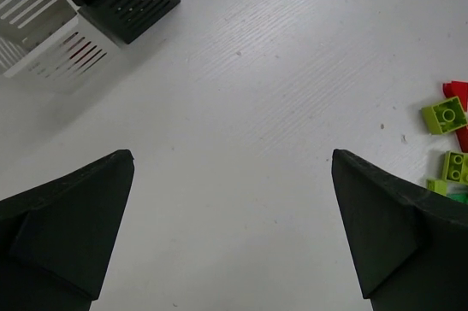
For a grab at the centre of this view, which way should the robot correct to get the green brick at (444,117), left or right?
right
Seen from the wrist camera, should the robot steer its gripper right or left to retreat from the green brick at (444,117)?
left
